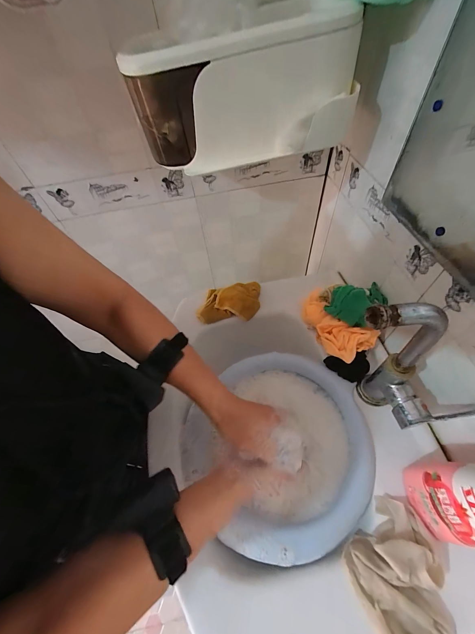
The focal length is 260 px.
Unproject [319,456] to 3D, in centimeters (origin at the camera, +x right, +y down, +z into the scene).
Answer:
(13.6, 23.2, 42.7)

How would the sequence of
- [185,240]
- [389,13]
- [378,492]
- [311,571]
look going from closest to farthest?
[389,13]
[311,571]
[378,492]
[185,240]

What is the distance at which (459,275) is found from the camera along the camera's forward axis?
0.314 m

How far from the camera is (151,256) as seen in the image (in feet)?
2.266

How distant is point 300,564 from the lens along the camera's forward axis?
1.124 ft

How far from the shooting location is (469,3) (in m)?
0.261

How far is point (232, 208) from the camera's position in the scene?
628mm

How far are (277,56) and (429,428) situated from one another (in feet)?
1.814

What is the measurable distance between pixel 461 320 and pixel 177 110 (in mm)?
448

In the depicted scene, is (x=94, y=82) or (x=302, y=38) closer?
(x=302, y=38)

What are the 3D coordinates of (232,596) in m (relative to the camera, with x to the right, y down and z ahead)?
(-0.006, 0.353, 0.323)

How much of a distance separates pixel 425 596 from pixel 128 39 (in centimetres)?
79.6

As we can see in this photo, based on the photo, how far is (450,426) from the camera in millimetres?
380

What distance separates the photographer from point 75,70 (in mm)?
373

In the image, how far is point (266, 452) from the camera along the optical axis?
1.031 feet

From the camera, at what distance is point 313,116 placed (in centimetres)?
33.9

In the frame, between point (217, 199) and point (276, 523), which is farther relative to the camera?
point (217, 199)

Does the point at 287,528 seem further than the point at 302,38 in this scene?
Yes

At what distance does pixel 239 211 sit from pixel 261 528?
0.624 m

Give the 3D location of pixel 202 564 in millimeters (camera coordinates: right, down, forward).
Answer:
(-47, 328, 340)

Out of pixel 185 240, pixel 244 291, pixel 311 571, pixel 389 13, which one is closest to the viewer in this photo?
pixel 389 13

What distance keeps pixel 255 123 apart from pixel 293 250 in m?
0.419

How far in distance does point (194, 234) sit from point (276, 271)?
0.271 metres
